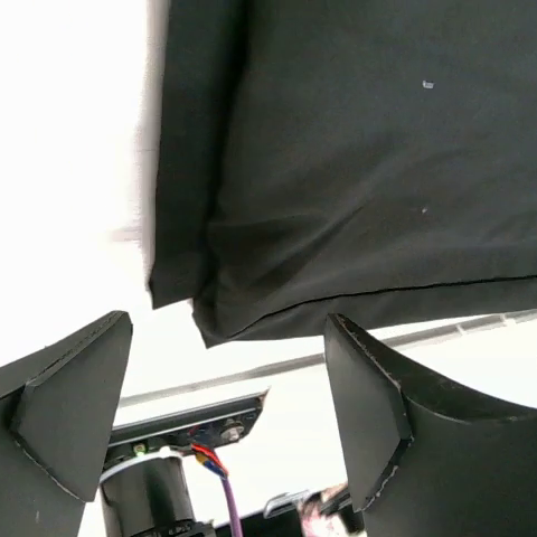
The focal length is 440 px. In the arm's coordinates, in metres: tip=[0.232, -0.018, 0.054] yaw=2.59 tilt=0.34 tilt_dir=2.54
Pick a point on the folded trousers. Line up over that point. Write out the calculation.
Folded trousers: at (384, 156)
Going straight down, the gripper lands at: (191, 232)
Offset right in the picture ≈ 0.081 m
Offset up in the picture ≈ 0.018 m
Picture right, in the arm's axes = (cos(yaw), sin(yaw)) = (cos(2.59), sin(2.59)) = (-0.852, 0.524)
Picture up, in the arm's axes = (-sin(yaw), cos(yaw)) = (-0.524, -0.852)
Move = offset right * picture right + offset up * picture up = 0.081 * (-0.852, 0.524) + 0.018 * (-0.524, -0.852) = (-0.078, 0.027) m
New position = tip + move = (0.232, -0.018) + (-0.078, 0.027) = (0.154, 0.009) m
Distance to move = sqrt((-0.078)^2 + 0.027^2) = 0.083 m
Already lined up (within 0.02 m)? 0.083 >= 0.02, so no
